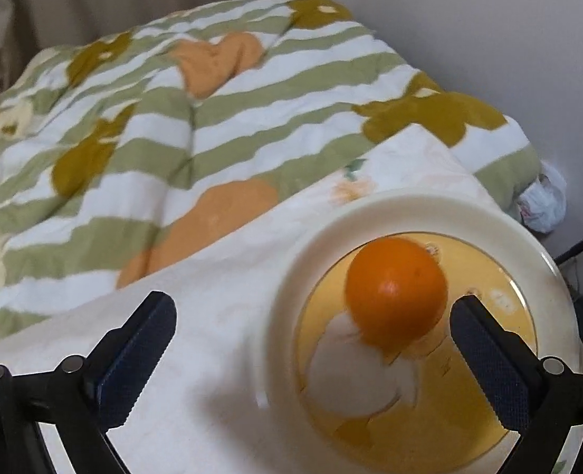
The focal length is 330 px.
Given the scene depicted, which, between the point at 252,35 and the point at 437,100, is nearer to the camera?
the point at 437,100

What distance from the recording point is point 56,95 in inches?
25.31

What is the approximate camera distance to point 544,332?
0.162m

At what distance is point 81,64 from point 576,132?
1236 mm

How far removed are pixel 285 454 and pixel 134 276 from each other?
0.312 meters

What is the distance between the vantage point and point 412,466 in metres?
0.143

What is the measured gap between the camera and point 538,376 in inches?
2.28

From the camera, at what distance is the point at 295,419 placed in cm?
15.2

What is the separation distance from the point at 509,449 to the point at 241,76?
72.0 centimetres

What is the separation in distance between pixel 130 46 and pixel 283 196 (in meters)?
0.716

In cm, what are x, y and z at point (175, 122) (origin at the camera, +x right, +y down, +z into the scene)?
(-20.7, -19.5, 51.9)

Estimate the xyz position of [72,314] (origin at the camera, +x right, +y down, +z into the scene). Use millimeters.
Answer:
(-185, 70, 223)

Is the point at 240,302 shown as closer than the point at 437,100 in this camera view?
Yes

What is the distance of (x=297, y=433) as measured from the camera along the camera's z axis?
0.475 feet

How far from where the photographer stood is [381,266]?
156mm

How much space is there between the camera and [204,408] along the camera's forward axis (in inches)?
6.85

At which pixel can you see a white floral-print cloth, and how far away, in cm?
[191, 407], 17.4 cm

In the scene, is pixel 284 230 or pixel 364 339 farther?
pixel 284 230
